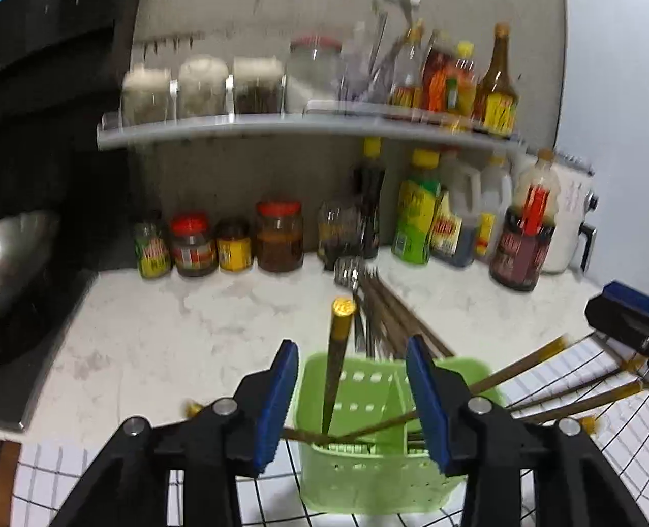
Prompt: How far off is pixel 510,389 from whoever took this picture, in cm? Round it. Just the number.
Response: 34

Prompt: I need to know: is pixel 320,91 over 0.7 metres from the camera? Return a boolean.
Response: False

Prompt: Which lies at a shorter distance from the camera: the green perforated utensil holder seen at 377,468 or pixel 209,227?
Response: green perforated utensil holder seen at 377,468

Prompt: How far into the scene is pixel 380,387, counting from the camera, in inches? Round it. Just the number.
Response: 9

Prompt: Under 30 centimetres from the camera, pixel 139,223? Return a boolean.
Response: False

